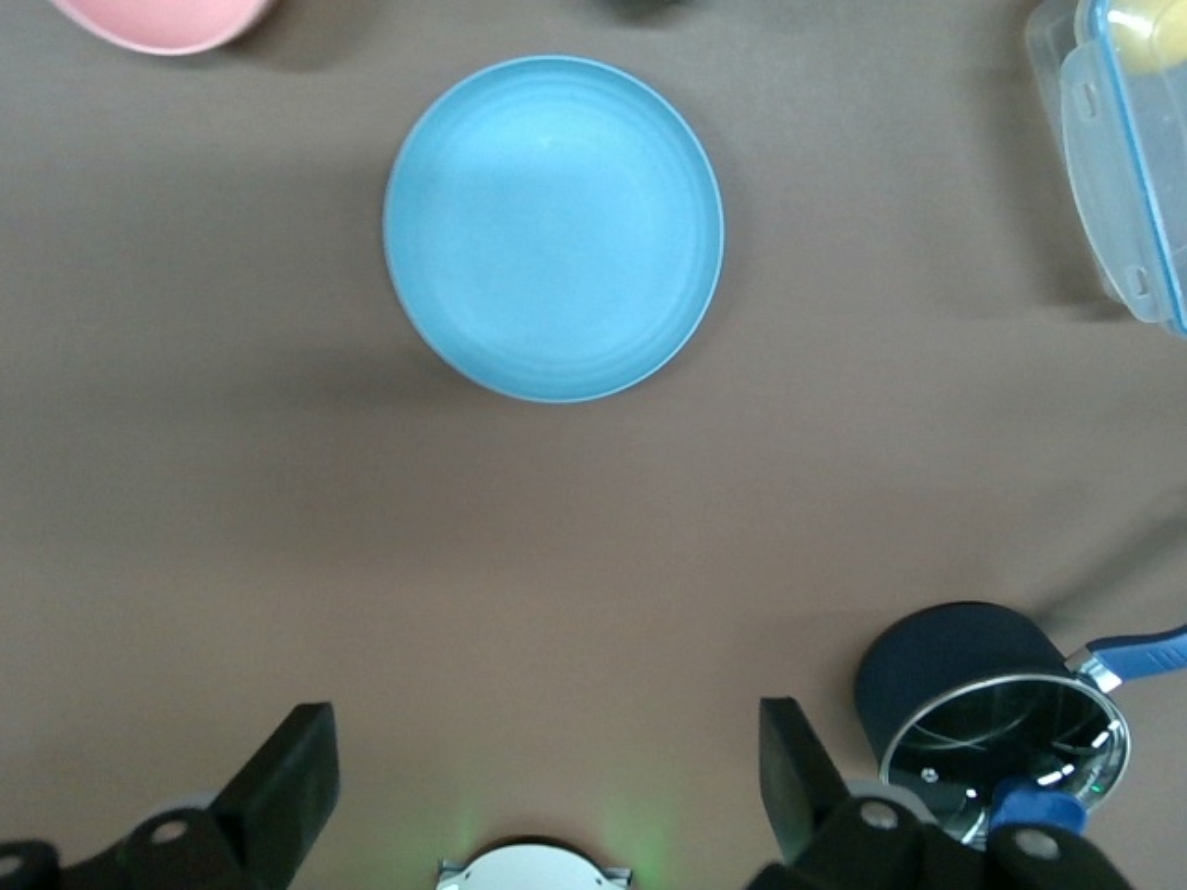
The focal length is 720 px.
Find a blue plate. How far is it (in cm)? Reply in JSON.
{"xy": [553, 227], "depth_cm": 43.8}
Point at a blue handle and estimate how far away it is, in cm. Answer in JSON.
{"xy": [1156, 653], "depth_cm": 46.1}
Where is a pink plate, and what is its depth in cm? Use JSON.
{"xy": [167, 32], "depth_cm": 37.3}
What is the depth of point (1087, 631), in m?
0.555
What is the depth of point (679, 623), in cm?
55.7
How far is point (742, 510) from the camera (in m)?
0.515
